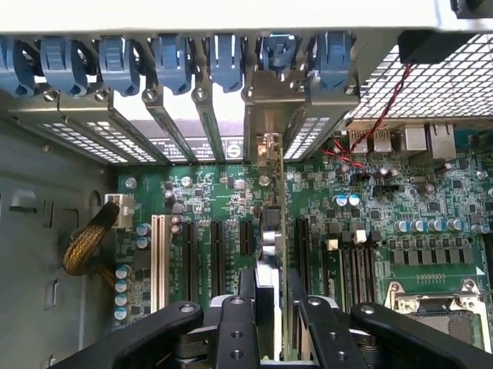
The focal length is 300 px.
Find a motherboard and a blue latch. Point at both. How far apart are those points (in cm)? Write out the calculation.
Motherboard: pixel (393, 234), depth ≈ 22.5 cm
Blue latch: pixel (119, 67), depth ≈ 11.0 cm
Difference in the image plane ≈ 17.5 cm
Depth difference = 22.5 − 11.0 = 11.5 cm
Distance = √(difference in the image plane² + depth difference²) = √(17.5² + 11.5²) = 20.9 cm
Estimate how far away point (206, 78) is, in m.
0.121
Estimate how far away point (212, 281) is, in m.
0.216
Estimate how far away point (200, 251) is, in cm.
22.1
